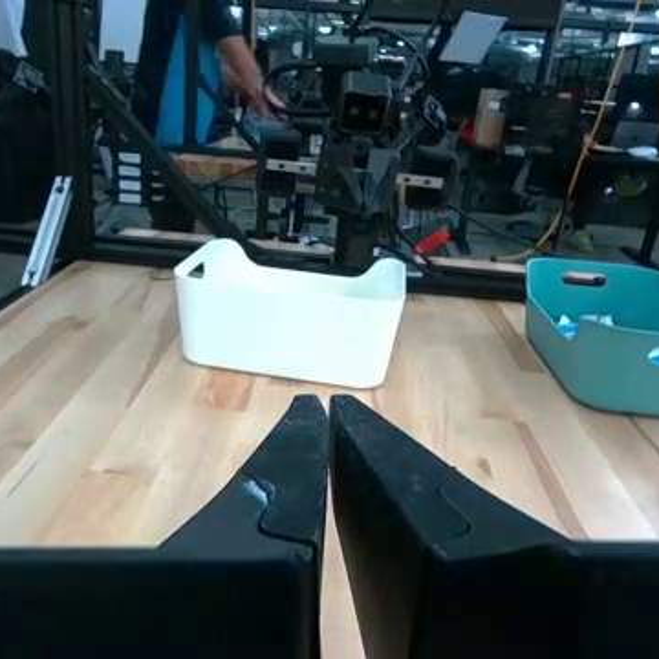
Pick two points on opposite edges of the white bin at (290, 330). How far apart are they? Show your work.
Real size ≈ 18.2 cm
Opposite edges: (176, 299), (398, 326)
Apparent size = sqrt((398 - 176)^2 + (326 - 299)^2) = 224 px
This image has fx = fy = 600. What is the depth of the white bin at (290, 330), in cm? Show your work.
Distance = focal length * real size / apparent size = 600 * 18.2 / 224 = 48.8 cm
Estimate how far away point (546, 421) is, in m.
0.471
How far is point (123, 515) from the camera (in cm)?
34.1
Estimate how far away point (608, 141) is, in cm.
347.3
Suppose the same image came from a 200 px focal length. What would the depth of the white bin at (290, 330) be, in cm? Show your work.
Distance = focal length * real size / apparent size = 200 * 18.2 / 224 = 16.2 cm
